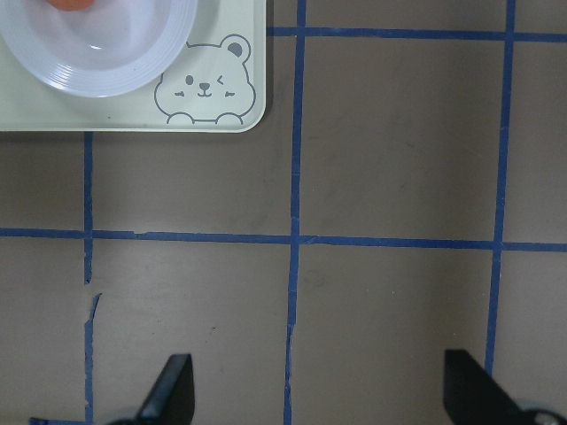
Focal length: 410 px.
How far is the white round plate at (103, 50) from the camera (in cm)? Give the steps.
Physical size ≈ 18.8 cm
Opposite edges: (9, 48), (181, 48)
Size in the image = 181 - 9 = 172 px
Depth = focal length · physical size / size in the image = 410 · 18.8 / 172 = 44.8 cm
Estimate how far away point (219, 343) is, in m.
0.497
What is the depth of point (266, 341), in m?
0.497
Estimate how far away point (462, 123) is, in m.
0.472
